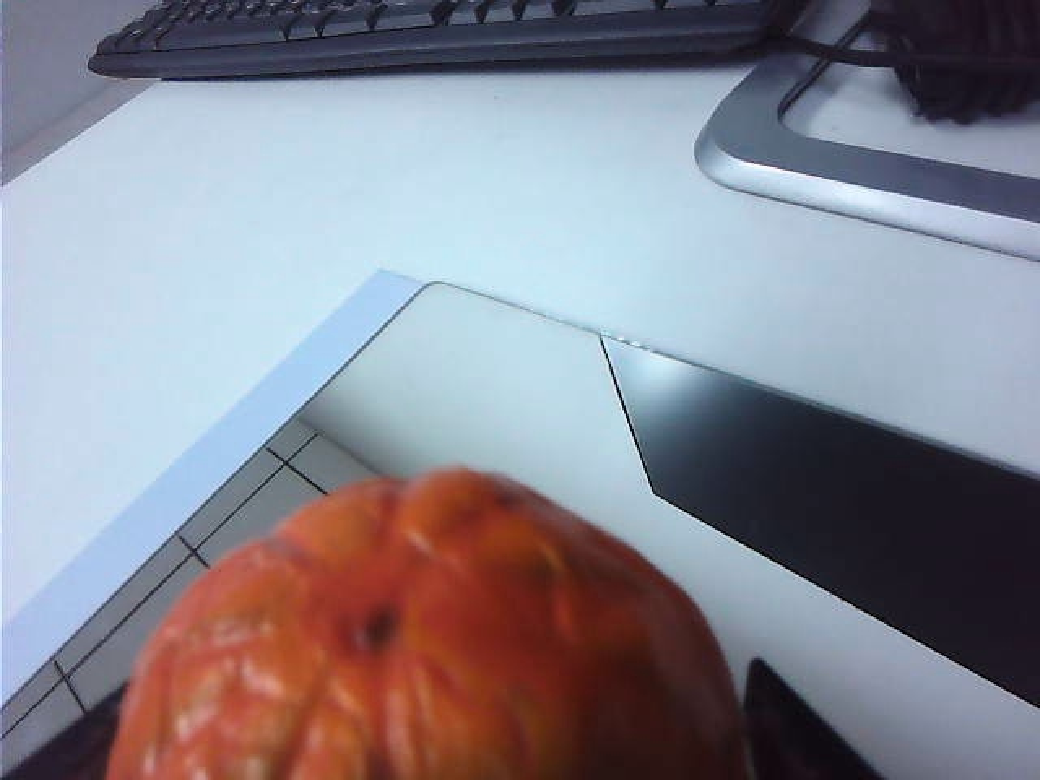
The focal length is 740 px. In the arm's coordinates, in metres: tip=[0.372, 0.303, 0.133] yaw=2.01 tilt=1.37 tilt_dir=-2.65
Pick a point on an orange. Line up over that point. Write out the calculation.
Orange: at (423, 650)
Where the gripper would land: (460, 675)
Error right in the picture ≈ 0.008 m (measured parallel to the ground, though from here the point appears left of the landing spot)
Error up in the picture ≈ -0.013 m (measured parallel to the ground, though from here the point appears above the landing spot)
Picture right, in the arm's axes = (cos(yaw), sin(yaw)) = (cos(2.01), sin(2.01)) = (-0.425, 0.905)
Picture up, in the arm's axes = (-sin(yaw), cos(yaw)) = (-0.905, -0.425)
Move = error right · picture right + error up · picture up = 0.008 · (-0.425, 0.905) + (-0.013) · (-0.905, -0.425) = (0.008, 0.013) m
Goal = tip + move = (0.372, 0.303) + (0.008, 0.013) = (0.380, 0.316) m
Distance to move = √(0.008² + 0.013²) = 0.015 m
Lined up already (within 0.02 m)? 0.015 < 0.02, so yes
